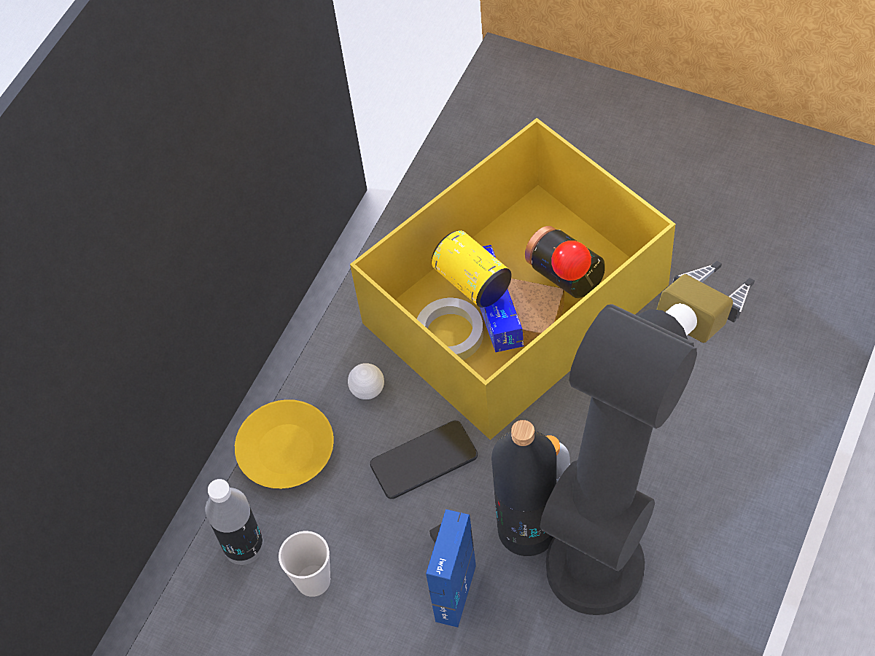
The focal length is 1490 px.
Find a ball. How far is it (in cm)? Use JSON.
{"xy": [365, 381], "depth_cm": 230.2}
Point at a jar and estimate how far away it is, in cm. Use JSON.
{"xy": [542, 264], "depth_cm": 235.0}
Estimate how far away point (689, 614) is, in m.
2.12
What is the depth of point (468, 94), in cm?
266.1
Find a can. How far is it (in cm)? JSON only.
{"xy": [471, 268], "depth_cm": 226.8}
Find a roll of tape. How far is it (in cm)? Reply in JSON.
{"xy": [462, 311], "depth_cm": 239.6}
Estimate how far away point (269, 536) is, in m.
2.23
